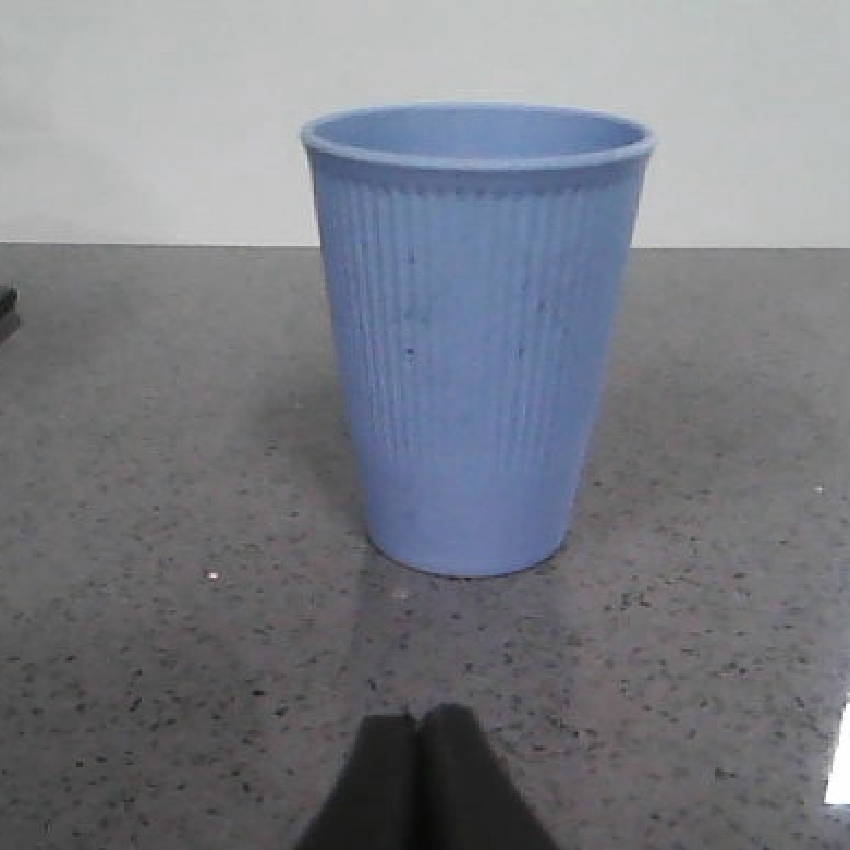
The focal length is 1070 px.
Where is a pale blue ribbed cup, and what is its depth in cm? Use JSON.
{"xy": [474, 328], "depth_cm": 23.8}
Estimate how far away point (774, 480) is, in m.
0.335
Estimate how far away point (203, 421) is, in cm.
36.9
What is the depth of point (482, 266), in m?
0.230
